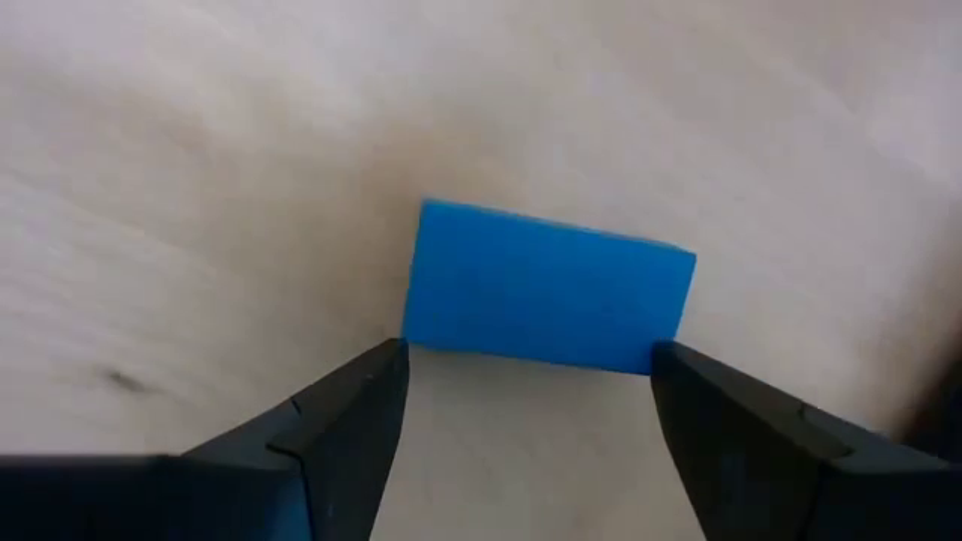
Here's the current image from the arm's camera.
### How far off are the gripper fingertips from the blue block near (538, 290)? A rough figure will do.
I'd put it at 0.02m.

